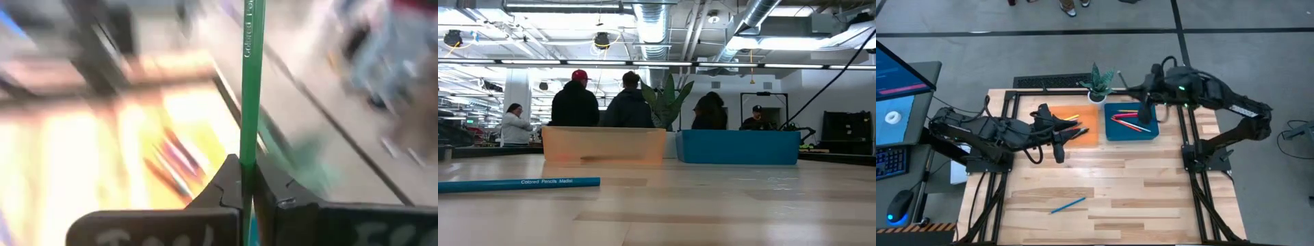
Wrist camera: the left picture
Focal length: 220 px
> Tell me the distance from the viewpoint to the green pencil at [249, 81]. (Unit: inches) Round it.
about 3 inches
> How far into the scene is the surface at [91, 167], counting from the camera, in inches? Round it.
about 21 inches
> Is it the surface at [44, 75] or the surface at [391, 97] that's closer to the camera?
the surface at [44, 75]
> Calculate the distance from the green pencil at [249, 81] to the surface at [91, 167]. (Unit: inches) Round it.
about 22 inches
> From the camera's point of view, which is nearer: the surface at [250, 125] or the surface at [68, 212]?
the surface at [250, 125]
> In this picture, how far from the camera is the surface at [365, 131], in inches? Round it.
about 86 inches
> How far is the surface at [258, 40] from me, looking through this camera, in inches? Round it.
about 3 inches
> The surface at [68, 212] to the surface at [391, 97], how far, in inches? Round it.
about 114 inches
